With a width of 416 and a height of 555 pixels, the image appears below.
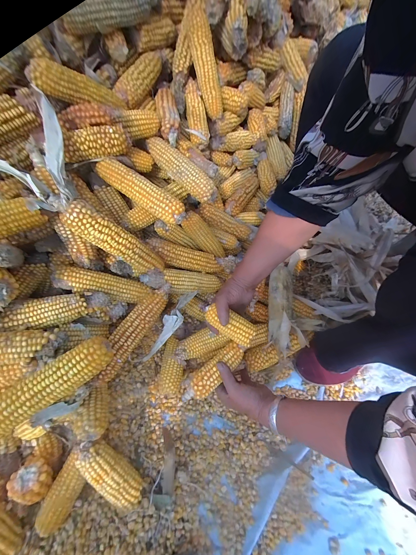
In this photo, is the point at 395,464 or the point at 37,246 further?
the point at 37,246

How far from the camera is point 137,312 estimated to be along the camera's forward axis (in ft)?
1.234

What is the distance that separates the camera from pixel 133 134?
1.279ft

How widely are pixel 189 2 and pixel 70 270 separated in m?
0.581

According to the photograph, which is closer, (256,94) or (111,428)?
(111,428)

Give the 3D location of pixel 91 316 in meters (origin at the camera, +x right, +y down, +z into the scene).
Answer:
(-0.211, 0.071, 0.374)

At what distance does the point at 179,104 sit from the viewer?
0.463m

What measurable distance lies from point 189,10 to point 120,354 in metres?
0.685

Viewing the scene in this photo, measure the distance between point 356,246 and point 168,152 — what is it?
462mm

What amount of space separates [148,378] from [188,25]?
723mm

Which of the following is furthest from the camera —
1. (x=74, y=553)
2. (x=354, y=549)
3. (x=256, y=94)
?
(x=256, y=94)

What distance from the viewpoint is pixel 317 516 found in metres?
0.382

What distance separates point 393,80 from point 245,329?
1.164ft

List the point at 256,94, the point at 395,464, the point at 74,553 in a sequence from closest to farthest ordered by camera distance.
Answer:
the point at 395,464 → the point at 74,553 → the point at 256,94

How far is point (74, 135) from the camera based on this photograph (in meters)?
0.322

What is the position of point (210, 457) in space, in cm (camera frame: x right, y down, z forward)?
(0.5, 33.9, 39.0)

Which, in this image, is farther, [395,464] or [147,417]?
[147,417]

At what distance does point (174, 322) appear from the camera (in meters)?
0.394

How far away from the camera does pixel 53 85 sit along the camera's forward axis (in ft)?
0.961

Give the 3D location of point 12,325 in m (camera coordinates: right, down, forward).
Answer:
(-0.286, 0.070, 0.303)

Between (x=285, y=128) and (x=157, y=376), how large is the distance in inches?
31.97

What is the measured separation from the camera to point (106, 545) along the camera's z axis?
0.311 metres

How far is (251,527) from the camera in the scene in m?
0.352
